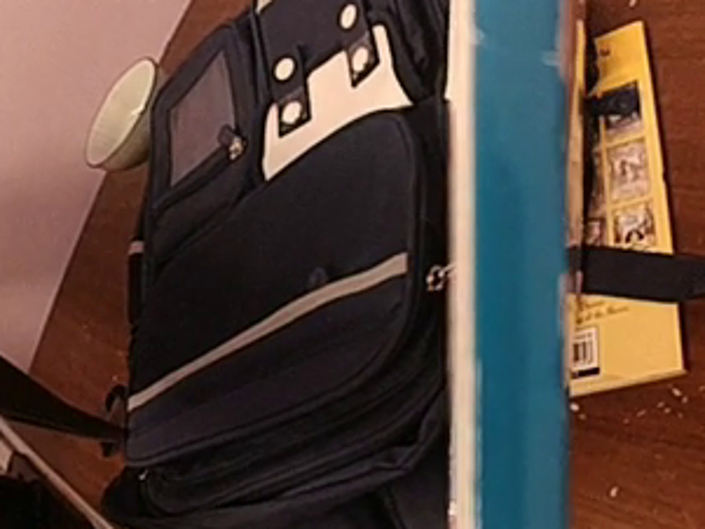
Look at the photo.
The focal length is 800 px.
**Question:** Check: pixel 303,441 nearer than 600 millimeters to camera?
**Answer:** Yes

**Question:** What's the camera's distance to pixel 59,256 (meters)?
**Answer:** 0.86 meters, roughly.

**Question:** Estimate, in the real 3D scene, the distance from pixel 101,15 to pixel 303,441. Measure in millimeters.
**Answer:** Straight line: 677 millimeters.

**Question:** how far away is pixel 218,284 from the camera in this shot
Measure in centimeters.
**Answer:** 46 centimeters.

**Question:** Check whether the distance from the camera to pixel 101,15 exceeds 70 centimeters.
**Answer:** Yes

